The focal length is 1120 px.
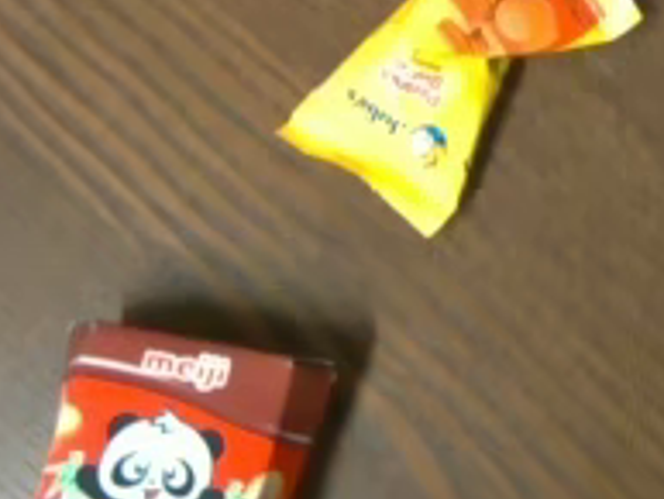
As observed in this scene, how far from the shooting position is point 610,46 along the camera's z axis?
15.72 inches

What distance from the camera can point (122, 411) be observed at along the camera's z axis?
1.120 ft

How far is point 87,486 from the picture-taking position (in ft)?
1.108

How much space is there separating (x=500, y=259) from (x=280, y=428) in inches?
3.91

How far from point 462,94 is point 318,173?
0.195 ft

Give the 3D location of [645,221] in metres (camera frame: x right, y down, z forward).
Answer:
(0.111, -0.009, 0.389)

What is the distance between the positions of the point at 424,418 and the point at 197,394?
81 mm

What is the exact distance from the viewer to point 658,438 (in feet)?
1.235

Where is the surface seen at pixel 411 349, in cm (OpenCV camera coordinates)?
(2.8, 3.4, 38.7)

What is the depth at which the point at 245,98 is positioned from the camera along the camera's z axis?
40.4 cm

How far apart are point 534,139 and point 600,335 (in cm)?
7.4

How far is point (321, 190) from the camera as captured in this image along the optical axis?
1.302 ft

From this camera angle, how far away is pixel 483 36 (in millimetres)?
369

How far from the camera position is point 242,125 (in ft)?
1.319

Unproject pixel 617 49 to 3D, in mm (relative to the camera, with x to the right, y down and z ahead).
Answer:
(104, -73, 399)

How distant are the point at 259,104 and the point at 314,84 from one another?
0.020 m

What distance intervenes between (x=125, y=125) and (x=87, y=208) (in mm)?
30

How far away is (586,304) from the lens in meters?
0.385
